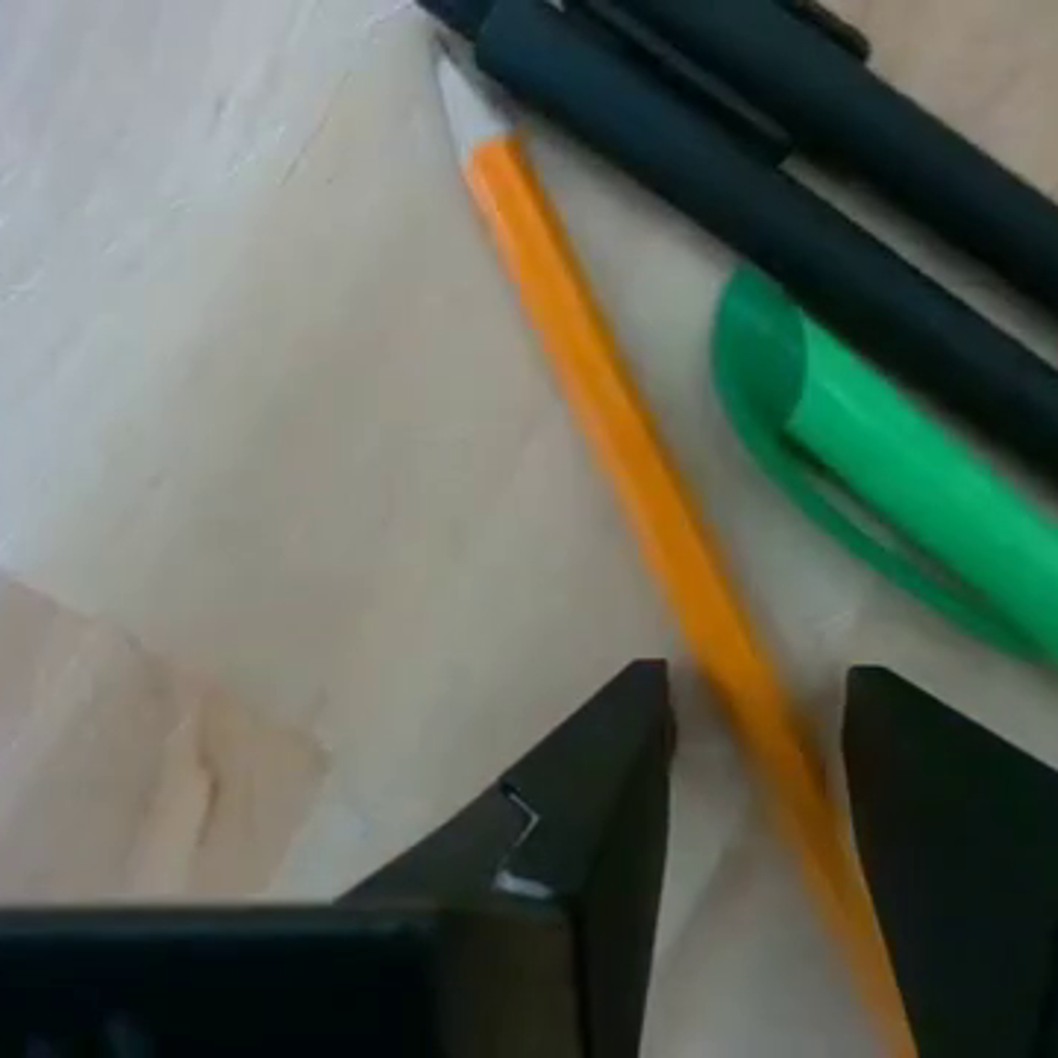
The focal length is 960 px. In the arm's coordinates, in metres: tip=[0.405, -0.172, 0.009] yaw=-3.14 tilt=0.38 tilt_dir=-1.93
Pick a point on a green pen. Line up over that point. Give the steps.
Green pen: pixel (1018, 574)
Where the gripper would land: (757, 706)
Error right in the picture ≈ 0.023 m
Error up in the picture ≈ 0.016 m
Picture right, in the arm's axes = (cos(yaw), sin(yaw)) = (cos(-3.14), sin(-3.14)) = (-1.000, -0.002)
Picture up, in the arm's axes = (-sin(yaw), cos(yaw)) = (0.002, -1.000)
Move = error right × picture right + error up × picture up = 0.023 × (-1.000, -0.002) + 0.016 × (0.002, -1.000) = (-0.023, -0.016) m
Target = tip + move = (0.405, -0.172) + (-0.023, -0.016) = (0.382, -0.188) m
Distance to move = √((-0.023)² + (-0.016)²) = 0.028 m
Lined up to begin with (within 0.02 m)? 0.028 ≥ 0.02, so no
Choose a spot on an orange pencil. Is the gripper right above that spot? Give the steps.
Orange pencil: pixel (606, 412)
Where the gripper would land: (757, 706)
Error right in the picture ≈ -0.018 m
Error up in the picture ≈ 0.033 m
Picture right, in the arm's axes = (cos(yaw), sin(yaw)) = (cos(-3.14), sin(-3.14)) = (-1.000, -0.002)
Picture up, in the arm's axes = (-sin(yaw), cos(yaw)) = (0.002, -1.000)
Move = error right × picture right + error up × picture up = -0.018 × (-1.000, -0.002) + 0.033 × (0.002, -1.000) = (0.018, -0.033) m
Target = tip + move = (0.405, -0.172) + (0.018, -0.033) = (0.423, -0.205) m
Distance to move = √(0.018² + (-0.033)²) = 0.038 m
Lined up (within 0.02 m)? 0.038 ≥ 0.02, so no
